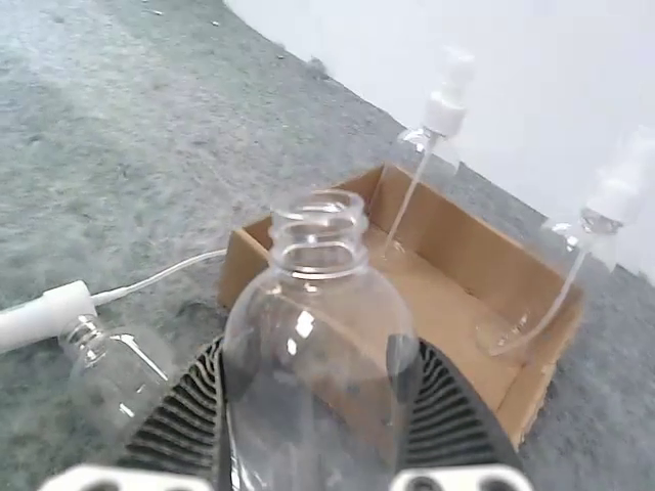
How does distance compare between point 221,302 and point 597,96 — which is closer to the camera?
point 221,302

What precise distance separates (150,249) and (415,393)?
229mm

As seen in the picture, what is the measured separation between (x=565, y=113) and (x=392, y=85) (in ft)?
0.713

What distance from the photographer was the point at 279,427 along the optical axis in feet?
0.333

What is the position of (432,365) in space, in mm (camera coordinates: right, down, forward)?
(23, 28, 110)

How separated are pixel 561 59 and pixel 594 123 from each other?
75 mm

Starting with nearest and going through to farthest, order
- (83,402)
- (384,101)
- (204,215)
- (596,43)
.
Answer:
1. (83,402)
2. (204,215)
3. (596,43)
4. (384,101)

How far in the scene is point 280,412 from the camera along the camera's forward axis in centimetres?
10.1

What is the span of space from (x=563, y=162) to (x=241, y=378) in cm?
51.5

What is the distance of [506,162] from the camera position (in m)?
0.560

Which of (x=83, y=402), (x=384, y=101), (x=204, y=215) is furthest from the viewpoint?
(x=384, y=101)

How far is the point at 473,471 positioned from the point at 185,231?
10.39 inches

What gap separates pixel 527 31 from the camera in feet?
1.605

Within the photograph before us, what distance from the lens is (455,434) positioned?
0.295ft

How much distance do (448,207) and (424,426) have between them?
0.272 metres

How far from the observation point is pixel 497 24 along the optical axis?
0.504 metres

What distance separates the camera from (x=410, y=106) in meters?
0.608

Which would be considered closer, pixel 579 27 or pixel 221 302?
pixel 221 302

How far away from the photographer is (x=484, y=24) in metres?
0.512

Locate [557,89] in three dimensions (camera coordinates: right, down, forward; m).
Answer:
(0.236, -0.168, 0.496)

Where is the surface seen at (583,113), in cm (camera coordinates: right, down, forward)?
(26.1, -14.1, 48.9)

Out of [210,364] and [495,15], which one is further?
[495,15]

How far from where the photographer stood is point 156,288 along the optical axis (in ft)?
0.859
